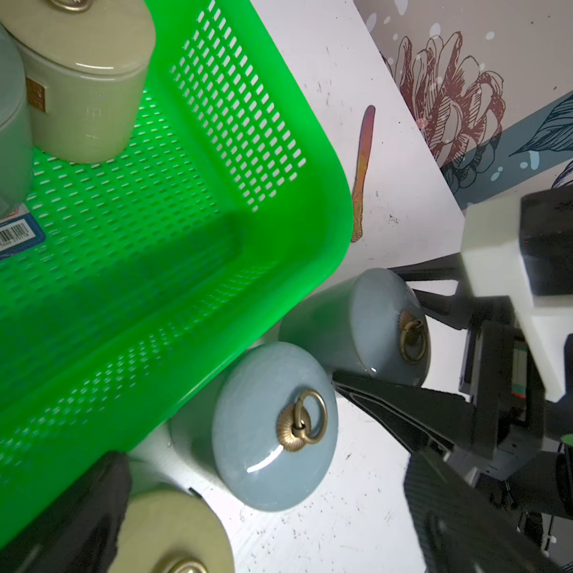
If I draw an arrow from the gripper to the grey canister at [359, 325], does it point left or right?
right
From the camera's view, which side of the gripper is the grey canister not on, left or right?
left
